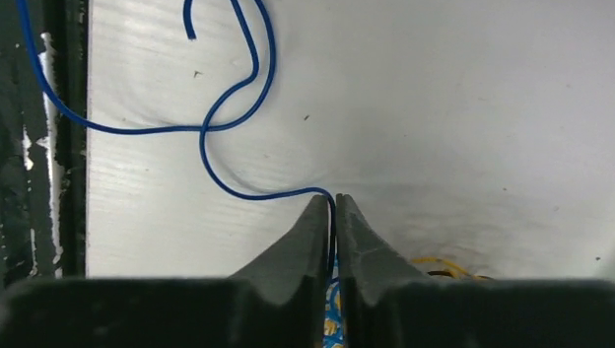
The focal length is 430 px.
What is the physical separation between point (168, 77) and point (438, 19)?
0.292 feet

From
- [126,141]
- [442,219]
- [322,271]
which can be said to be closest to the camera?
[322,271]

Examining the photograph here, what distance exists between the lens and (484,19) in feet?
0.43

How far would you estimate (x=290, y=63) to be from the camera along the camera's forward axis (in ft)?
0.45

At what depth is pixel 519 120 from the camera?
152 millimetres

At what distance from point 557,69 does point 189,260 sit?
161 millimetres

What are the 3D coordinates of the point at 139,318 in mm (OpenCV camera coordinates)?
(-13, 11, 33)

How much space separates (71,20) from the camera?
129 mm

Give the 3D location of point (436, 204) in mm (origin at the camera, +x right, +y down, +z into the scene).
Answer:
(53, 12, 173)

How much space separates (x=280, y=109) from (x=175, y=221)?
0.06m

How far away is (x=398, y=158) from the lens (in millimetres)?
160

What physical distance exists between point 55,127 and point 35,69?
0.02m

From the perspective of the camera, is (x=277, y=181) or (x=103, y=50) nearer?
(x=103, y=50)

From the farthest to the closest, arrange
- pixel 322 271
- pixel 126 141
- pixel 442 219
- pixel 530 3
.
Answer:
1. pixel 442 219
2. pixel 126 141
3. pixel 530 3
4. pixel 322 271

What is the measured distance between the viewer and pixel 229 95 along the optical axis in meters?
0.14

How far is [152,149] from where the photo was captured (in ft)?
0.51

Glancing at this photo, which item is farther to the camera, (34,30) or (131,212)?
(131,212)

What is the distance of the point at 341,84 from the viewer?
0.467ft

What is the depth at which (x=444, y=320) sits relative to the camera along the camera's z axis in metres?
0.03

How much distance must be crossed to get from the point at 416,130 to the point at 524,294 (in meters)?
0.13

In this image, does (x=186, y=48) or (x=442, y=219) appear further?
(x=442, y=219)

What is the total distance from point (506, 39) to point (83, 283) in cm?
14.0

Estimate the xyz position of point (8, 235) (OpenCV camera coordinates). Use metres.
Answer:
(-0.115, 0.023, 0.172)
